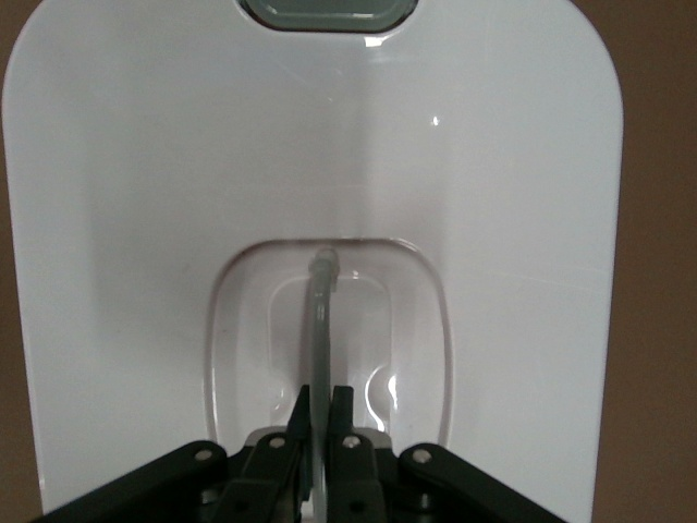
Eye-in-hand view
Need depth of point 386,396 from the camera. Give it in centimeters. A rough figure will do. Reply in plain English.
Point 386,396 lies at roughly 17 centimeters from the camera.
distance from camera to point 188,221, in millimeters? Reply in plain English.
The camera is separated from point 188,221 by 159 millimeters.
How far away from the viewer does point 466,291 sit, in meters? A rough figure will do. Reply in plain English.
Point 466,291 appears at a camera distance of 0.16 meters.
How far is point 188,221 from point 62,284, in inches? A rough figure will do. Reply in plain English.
From point 188,221 to point 62,284 it is 2 inches.
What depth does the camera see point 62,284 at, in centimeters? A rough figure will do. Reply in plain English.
Point 62,284 lies at roughly 16 centimeters from the camera.
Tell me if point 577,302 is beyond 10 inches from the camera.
Nope
